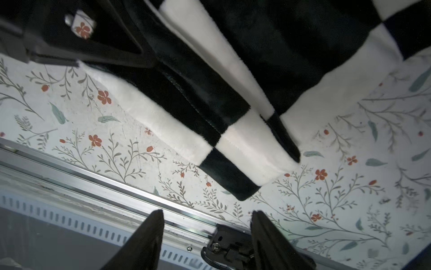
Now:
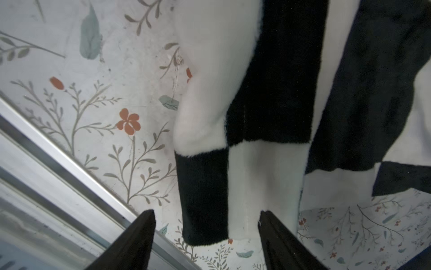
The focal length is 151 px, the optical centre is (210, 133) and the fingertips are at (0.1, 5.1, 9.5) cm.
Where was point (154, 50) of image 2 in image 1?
[79, 100]
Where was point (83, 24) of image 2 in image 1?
[53, 111]
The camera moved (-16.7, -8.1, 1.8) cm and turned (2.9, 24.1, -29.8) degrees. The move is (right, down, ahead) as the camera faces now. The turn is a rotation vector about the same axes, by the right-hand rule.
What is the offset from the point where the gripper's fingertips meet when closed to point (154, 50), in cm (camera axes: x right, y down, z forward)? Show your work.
Match in image 1: (79, 100)
Lens distortion: small
With the camera's turn undone = (79, 100) rotated by (-2.9, -24.1, 29.8) degrees = (-29, -32)
Disparity in x = -29 - 154 = -183 px
Pixels from centre = -29 - 210 = -239 px
Depth = (focal length × move right - pixels from centre × move ahead) / disparity = (151 × (-16.7) - (-239) × 1.8) / (-183) = (-2521.7 - (-430.2)) / (-183) = -2091.5 / (-183) = 11.4 cm
Right of the camera ≈ -4.2 cm
Down from the camera ≈ -5.8 cm
From the fingertips = (right, down, depth) - fingertips = (-4.2, -5.8, 11.4) - (0.1, 5.1, 9.5) = (-4.3, -10.9, 1.9) cm
Would closing now pinch that exact spot? no
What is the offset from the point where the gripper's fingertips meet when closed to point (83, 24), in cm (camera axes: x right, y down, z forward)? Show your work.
Match in image 1: (53, 111)
Lens distortion: small
With the camera's turn undone = (53, 111) rotated by (-2.9, -24.1, 29.8) degrees = (-109, -61)
Disparity in x = -109 - 83 = -192 px
Pixels from centre = -109 - 210 = -319 px
Depth = (focal length × move right - pixels from centre × move ahead) / disparity = (151 × (-16.7) - (-319) × 1.8) / (-192) = (-2521.7 - (-574.2)) / (-192) = -1947.5 / (-192) = 10.1 cm
Right of the camera ≈ -8.5 cm
Down from the camera ≈ -6.8 cm
From the fingertips = (right, down, depth) - fingertips = (-8.5, -6.8, 10.1) - (0.1, 5.1, 9.5) = (-8.6, -11.9, 0.6) cm
Would closing now pinch that exact spot? no
